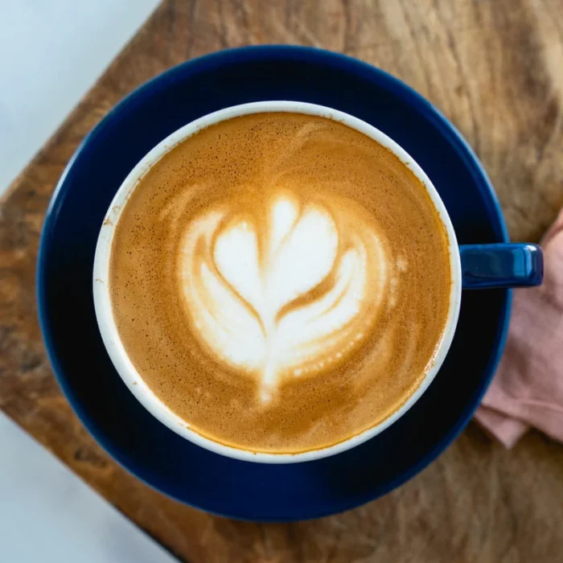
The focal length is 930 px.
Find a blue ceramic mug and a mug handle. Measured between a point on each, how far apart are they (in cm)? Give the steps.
Blue ceramic mug: pixel (462, 277), depth ≈ 27.3 cm
Mug handle: pixel (501, 265), depth ≈ 26.8 cm
Offset in the image plane ≈ 1.1 cm
Depth offset = 27.3 − 26.8 = 0.5 cm
Total distance = √(offset in the image plane² + depth offset²) = √(1.1² + 0.5²) = 1.2 cm
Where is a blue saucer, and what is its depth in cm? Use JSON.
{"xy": [98, 368], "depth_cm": 30.2}
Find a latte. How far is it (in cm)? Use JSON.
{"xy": [281, 281], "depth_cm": 27.4}
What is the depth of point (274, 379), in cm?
27.4
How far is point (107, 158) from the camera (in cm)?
29.9
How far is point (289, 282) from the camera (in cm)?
27.4
